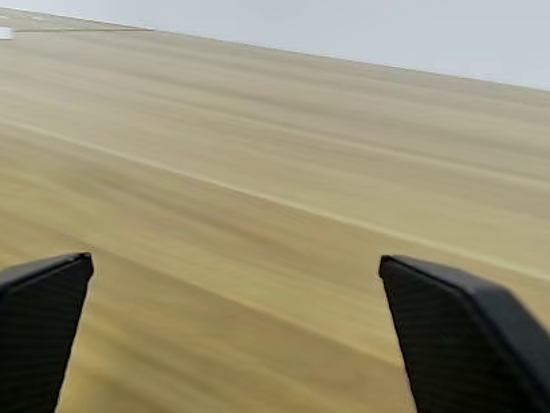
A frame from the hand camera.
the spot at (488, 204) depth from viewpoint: 25.6 centimeters
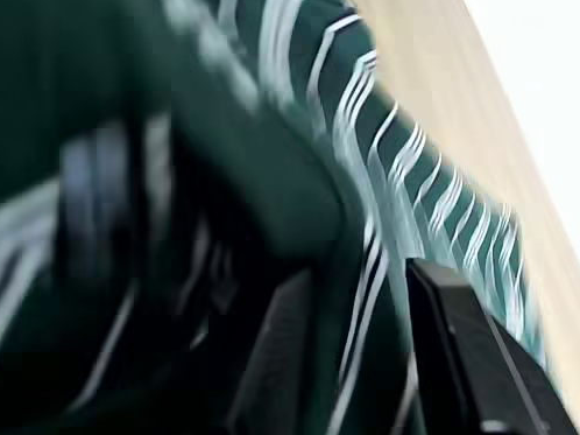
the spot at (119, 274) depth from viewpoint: 7.6 centimeters
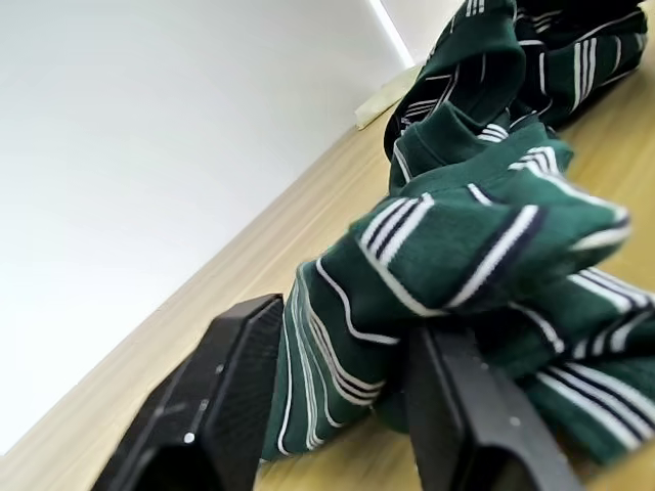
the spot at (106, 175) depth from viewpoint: 52.7 centimeters
